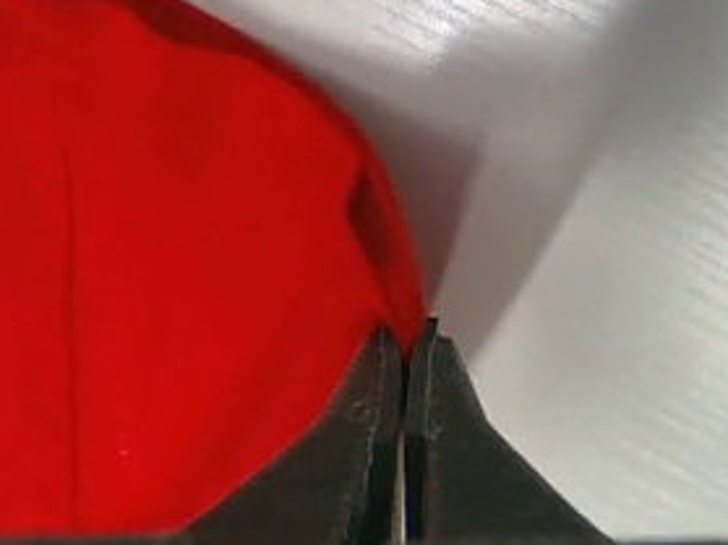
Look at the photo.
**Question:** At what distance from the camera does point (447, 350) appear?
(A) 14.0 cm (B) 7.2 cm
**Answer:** (A)

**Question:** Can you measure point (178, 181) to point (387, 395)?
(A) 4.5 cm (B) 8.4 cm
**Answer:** (B)

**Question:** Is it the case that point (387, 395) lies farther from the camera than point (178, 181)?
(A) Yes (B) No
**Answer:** (B)

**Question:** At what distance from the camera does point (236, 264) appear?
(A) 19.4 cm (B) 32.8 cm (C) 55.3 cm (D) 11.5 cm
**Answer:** (A)

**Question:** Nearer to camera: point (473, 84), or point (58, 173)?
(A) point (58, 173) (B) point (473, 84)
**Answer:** (B)

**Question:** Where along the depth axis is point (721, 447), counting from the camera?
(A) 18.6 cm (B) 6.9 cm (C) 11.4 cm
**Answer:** (A)

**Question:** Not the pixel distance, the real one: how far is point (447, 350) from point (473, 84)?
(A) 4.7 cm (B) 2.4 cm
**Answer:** (A)

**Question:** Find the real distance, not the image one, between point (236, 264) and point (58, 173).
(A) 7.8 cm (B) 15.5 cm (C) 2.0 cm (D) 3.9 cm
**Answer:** (D)

